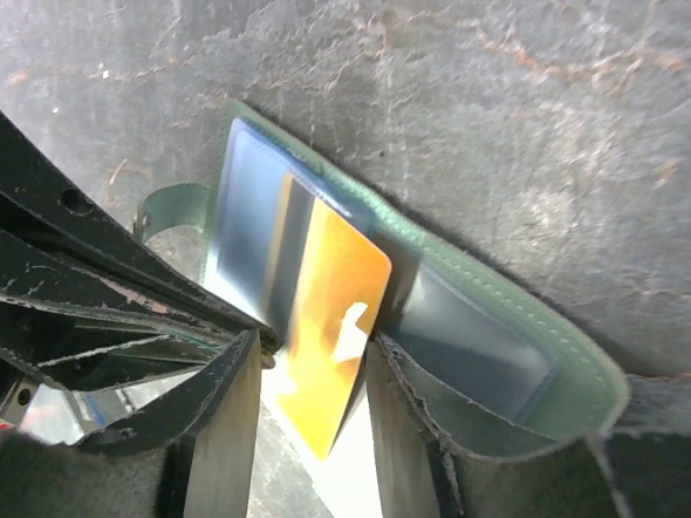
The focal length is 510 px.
- Current distance from fingertips to the orange-gold card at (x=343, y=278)?
A: 8.0 cm
B: 15.8 cm
C: 2.1 cm
D: 4.1 cm
- C: 2.1 cm
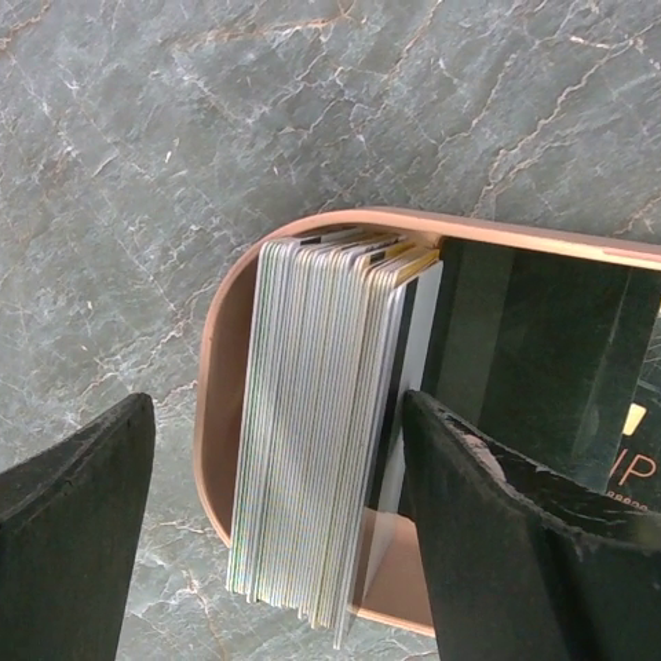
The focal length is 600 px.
- Current distance from fingertips to the tan tray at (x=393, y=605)?
A: 6.0 cm
B: 2.9 cm
C: 4.2 cm
D: 2.0 cm
- A: 6.0 cm
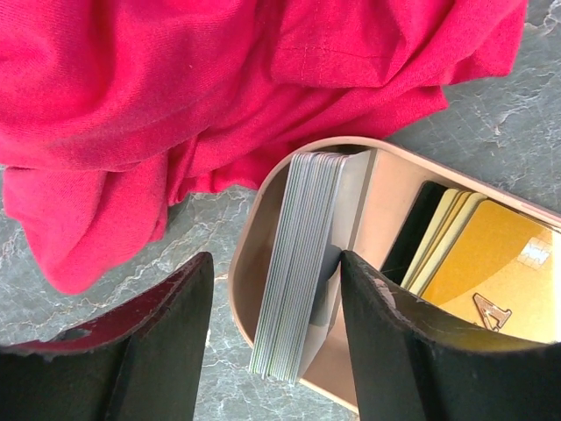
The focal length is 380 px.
- Current distance from fingertips to the red cloth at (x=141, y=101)?
A: 2.5 cm
B: 4.4 cm
C: 7.5 cm
- C: 7.5 cm
